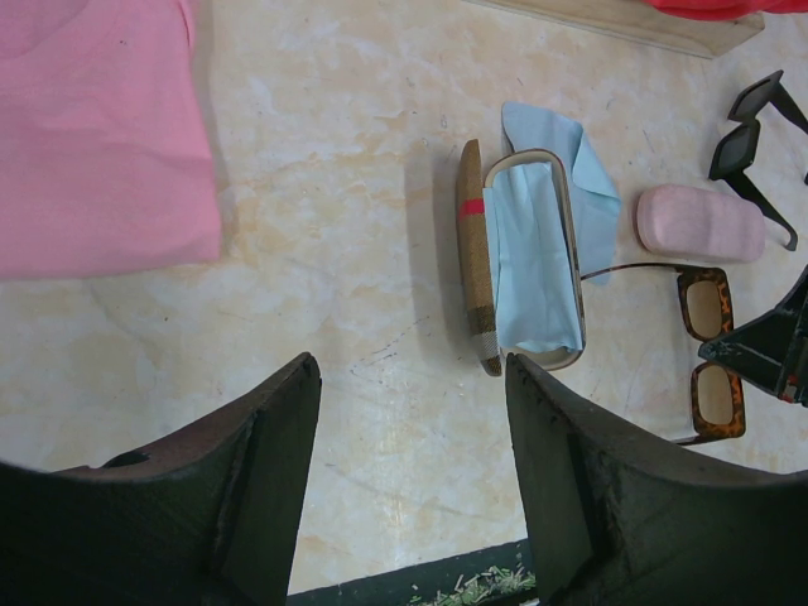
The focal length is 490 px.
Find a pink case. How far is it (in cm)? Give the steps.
Pixel: (686, 221)
Endpoints: (697, 258), (704, 190)
Size in pixels = √((704 − 697)² + (258 − 190)²) = 68 px
Real size ≈ 6.0 cm
Distance = focal length × real size / size in pixels = 490 × 6.0 / 68 = 43.2 cm
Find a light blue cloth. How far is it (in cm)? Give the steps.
Pixel: (532, 126)
Endpoints: (531, 106), (612, 257)
Size in pixels = √((612 − 531)² + (257 − 106)²) = 171 px
Real size ≈ 14.7 cm
Distance = focal length × real size / size in pixels = 490 × 14.7 / 171 = 42.1 cm
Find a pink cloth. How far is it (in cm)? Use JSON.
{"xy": [107, 190], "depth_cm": 25.0}
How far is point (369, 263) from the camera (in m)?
0.332
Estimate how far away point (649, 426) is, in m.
0.419
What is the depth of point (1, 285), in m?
0.246
